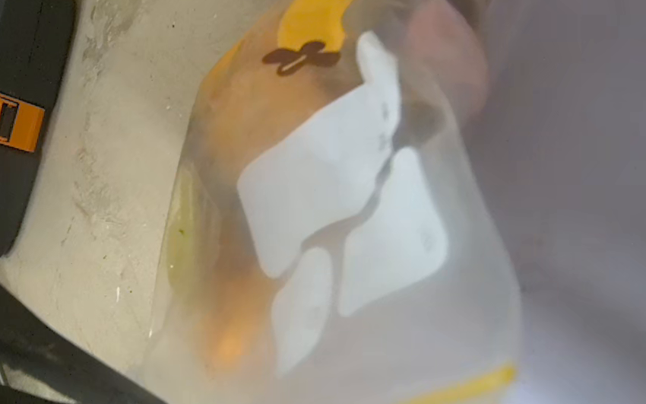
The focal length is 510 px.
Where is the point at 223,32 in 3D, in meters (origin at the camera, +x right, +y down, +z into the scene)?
(-0.057, -0.088, 0.286)

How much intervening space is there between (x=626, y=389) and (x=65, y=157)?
14.40 inches

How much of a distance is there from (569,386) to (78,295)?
0.944 feet

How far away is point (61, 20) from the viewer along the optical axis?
0.393m

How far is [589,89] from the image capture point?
0.175 metres

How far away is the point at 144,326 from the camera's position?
0.910 feet

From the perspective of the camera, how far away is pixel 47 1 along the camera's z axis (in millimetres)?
383

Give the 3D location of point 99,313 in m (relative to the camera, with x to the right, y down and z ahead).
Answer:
(-0.145, 0.068, 0.307)

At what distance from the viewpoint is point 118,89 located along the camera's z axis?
343 millimetres

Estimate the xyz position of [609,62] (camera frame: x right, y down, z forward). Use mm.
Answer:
(78, -36, 174)

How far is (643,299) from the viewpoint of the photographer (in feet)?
0.518

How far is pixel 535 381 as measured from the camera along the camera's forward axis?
167 millimetres

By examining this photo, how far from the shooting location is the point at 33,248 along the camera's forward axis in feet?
1.260

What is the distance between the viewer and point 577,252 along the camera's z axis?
0.551 feet
